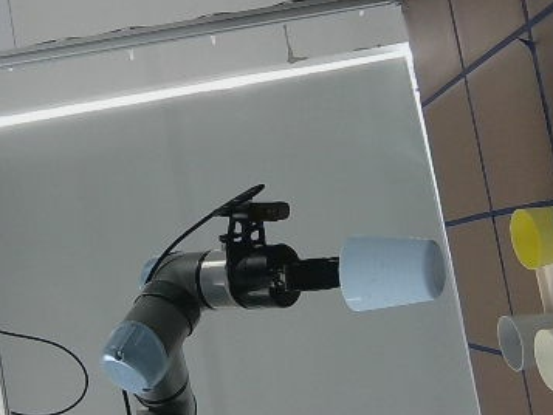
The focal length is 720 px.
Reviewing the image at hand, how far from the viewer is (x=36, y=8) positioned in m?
2.562

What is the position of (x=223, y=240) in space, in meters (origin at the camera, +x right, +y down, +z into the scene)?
(-0.064, 0.041, 0.872)

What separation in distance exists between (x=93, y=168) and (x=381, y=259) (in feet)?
6.215

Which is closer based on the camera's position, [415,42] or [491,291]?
[491,291]

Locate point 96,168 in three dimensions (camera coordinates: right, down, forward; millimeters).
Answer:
(-618, -137, 2442)

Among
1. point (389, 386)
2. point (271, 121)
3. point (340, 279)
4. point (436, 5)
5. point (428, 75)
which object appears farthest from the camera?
point (271, 121)

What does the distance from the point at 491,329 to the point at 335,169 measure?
50.52 inches

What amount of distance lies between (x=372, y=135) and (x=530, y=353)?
163.5cm

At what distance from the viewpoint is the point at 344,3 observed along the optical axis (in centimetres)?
147.3

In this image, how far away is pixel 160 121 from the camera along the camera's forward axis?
247.7 centimetres

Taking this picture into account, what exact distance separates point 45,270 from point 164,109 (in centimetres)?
68.9

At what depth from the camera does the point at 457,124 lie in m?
1.276

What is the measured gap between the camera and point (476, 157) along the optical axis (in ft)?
4.033

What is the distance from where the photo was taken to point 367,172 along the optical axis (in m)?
2.535

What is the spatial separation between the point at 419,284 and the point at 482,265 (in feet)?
2.104

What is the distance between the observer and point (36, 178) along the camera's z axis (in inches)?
95.44

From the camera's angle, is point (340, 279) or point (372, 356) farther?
point (372, 356)

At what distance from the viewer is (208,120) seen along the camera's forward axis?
2496mm

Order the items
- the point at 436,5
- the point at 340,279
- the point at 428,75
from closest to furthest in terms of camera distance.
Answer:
the point at 340,279, the point at 436,5, the point at 428,75

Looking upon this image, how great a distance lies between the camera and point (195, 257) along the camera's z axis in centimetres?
84.6

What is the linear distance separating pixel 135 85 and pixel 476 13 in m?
1.572

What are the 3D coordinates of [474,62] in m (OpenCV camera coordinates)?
(0.309, -0.227, 1.167)

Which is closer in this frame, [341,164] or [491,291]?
[491,291]
